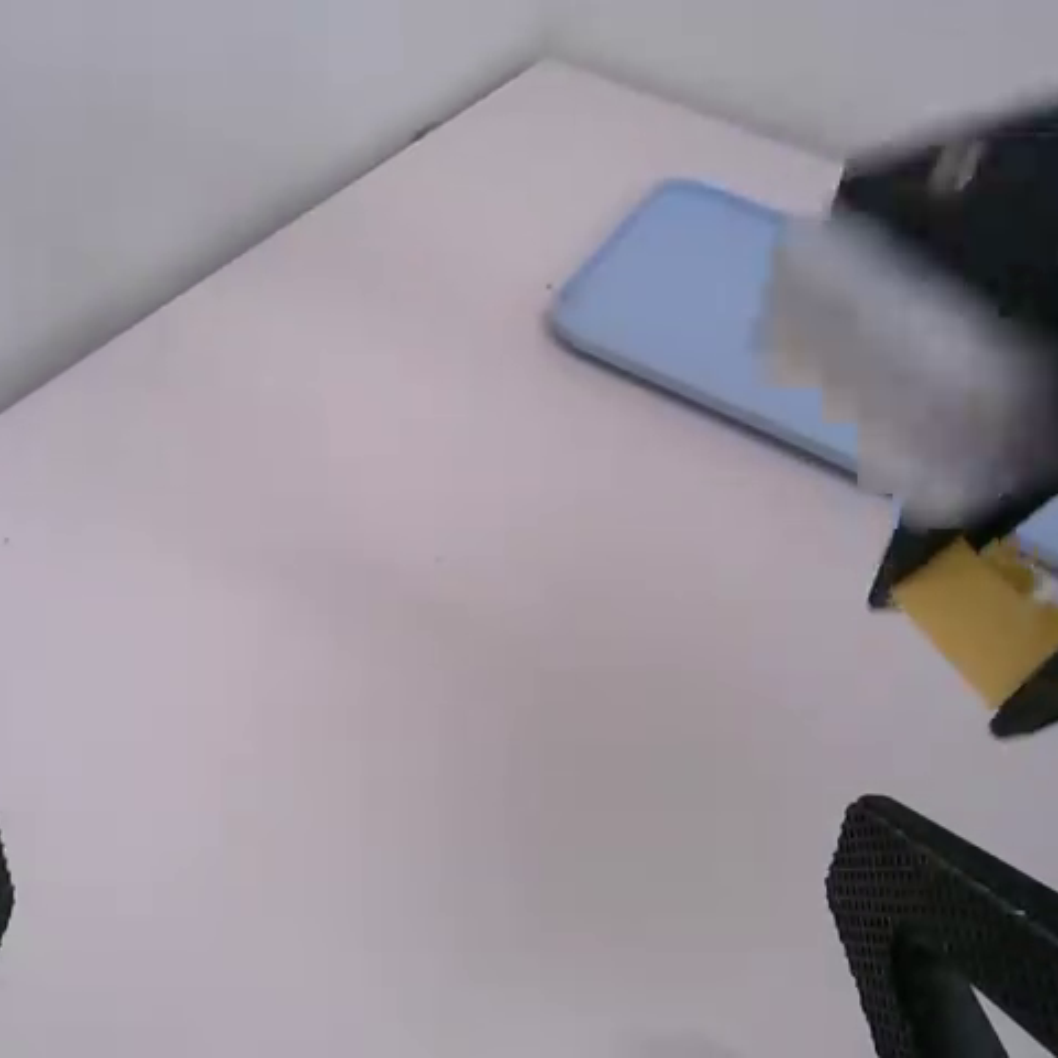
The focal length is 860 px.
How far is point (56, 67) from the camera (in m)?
0.361
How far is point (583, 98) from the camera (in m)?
0.772
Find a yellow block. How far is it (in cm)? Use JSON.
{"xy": [968, 600], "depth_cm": 18.6}
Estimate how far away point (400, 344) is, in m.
0.478
